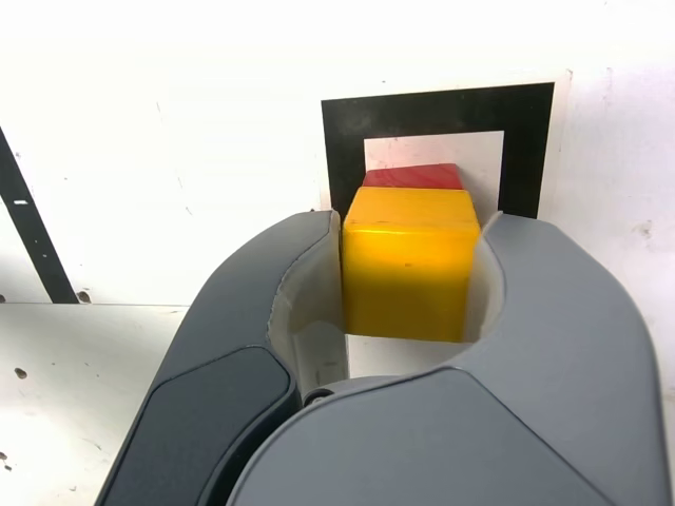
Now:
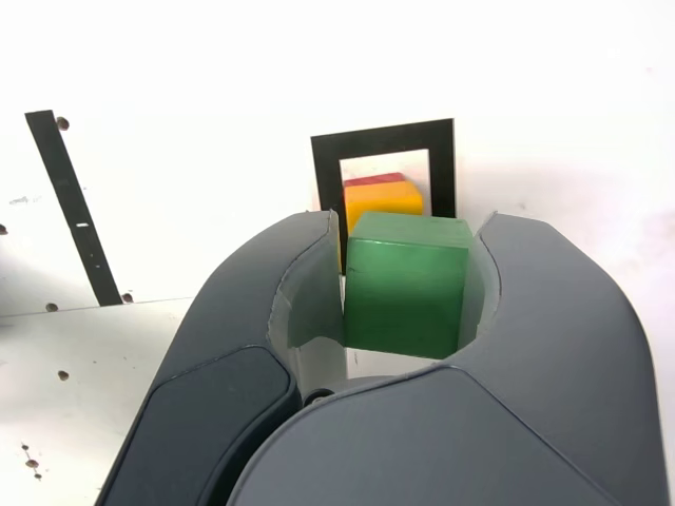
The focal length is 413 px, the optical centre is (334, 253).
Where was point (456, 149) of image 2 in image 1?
[550, 134]
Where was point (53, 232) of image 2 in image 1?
out of view
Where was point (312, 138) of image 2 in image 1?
[324, 103]
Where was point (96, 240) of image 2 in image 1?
[39, 223]
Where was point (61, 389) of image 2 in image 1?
[20, 387]
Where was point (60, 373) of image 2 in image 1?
[17, 371]
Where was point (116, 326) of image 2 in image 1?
[73, 327]
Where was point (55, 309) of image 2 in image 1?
[3, 300]
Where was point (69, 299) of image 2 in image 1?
[16, 291]
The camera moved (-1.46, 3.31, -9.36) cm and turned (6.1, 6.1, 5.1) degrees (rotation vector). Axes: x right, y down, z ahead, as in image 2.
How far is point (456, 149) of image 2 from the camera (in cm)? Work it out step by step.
In image 1: (550, 134)
Lens distortion: small
Corrected for the turn = (550, 134) rotated by (-6.1, -6.1, -5.1) degrees = (484, 169)
Shift in x = 484 − 456 = 28 px
Pixels from centre = 484 − 334 = 150 px
Depth = (focal length × move right − pixels from centre × move ahead) ÷ shift = (413 × (-1.46) − 150 × (-9.36)) ÷ 28 = (-602.98 − (-1404)) ÷ 28 = 801.02 ÷ 28 = 28.6 cm
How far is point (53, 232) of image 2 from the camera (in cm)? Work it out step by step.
In image 1: out of view, so can't triangulate
Depth ≈ 30.8 cm
